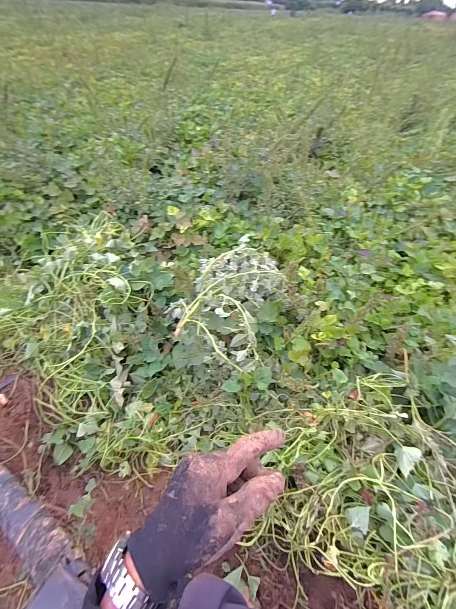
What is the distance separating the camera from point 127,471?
48.26 inches

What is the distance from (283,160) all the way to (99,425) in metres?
2.184

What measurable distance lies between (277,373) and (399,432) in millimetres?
507

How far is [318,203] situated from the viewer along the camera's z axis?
2.109 m

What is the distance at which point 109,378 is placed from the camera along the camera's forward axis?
147.8 centimetres

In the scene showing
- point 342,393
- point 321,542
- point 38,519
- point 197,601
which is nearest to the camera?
point 197,601

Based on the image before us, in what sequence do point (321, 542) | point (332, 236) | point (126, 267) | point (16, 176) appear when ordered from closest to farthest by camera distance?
1. point (321, 542)
2. point (126, 267)
3. point (332, 236)
4. point (16, 176)

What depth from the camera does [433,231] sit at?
203.1 centimetres

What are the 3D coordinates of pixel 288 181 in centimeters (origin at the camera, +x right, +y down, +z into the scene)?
(47.7, -95.9, 224.9)

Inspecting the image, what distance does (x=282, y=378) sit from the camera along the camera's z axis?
1177 mm

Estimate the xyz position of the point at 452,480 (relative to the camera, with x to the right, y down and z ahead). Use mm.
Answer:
(824, 646, 1058)

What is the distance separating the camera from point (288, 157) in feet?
7.352

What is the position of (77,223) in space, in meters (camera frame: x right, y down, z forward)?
(-1.132, -0.613, 2.166)

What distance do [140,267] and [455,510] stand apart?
1.744 meters

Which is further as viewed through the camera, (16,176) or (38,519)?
(16,176)

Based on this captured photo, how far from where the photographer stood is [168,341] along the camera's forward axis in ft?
5.052

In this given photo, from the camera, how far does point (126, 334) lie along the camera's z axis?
4.781 feet

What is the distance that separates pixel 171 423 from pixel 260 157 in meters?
1.841

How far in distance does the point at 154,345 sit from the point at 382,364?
1035 mm

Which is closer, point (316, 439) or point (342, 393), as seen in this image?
point (316, 439)

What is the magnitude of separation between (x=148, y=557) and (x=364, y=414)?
111.7cm

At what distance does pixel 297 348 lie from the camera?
4.144 feet

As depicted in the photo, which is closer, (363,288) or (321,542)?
(321,542)
